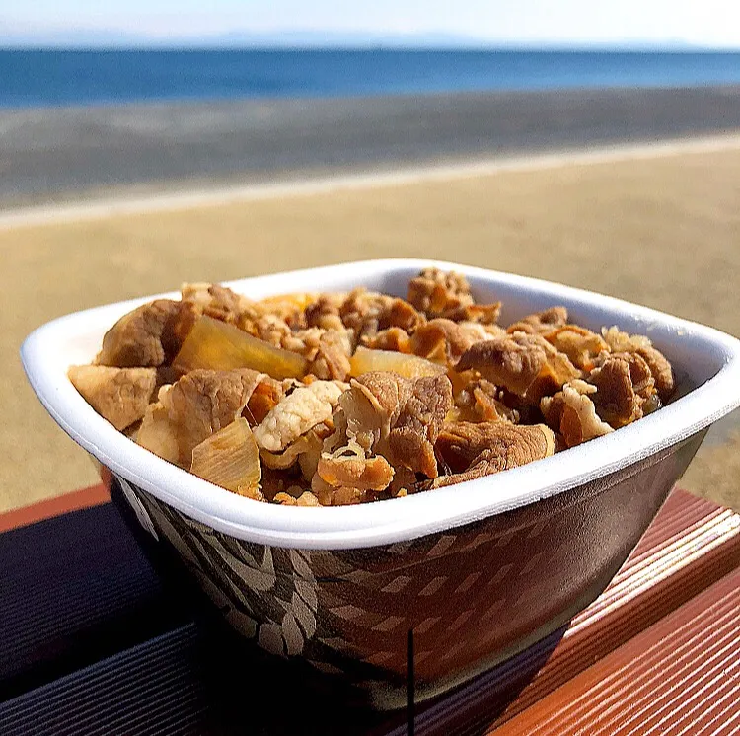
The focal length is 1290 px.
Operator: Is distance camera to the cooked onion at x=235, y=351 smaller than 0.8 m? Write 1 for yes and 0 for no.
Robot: 1
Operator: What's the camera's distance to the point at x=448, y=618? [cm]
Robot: 28.9 cm
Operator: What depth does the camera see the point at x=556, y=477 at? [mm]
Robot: 277 mm
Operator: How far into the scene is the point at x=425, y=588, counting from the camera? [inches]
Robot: 10.9 in
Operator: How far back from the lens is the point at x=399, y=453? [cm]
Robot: 29.5 cm
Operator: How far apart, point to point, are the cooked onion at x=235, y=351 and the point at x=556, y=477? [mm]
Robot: 100 mm
